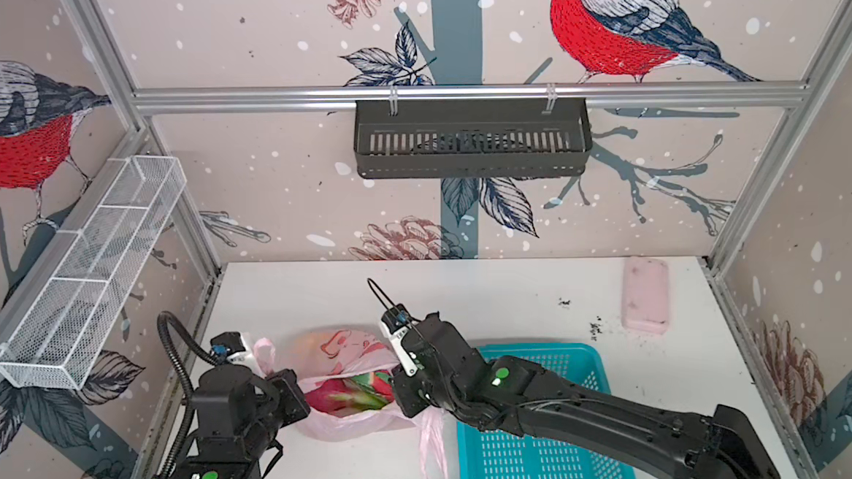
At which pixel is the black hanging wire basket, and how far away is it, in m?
(393, 142), 0.973 m
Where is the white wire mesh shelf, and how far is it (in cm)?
(55, 346), 71.1 cm
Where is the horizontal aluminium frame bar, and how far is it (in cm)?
(142, 98), 95.7 cm
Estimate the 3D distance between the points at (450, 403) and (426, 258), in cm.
68.8
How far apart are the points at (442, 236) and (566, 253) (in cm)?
30.3
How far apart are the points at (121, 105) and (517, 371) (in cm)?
86.0
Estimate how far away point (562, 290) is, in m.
1.204
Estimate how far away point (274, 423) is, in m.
0.669
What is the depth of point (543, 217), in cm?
122.6
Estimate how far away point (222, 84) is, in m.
0.956
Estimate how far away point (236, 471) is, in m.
0.553
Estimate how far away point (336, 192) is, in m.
1.142
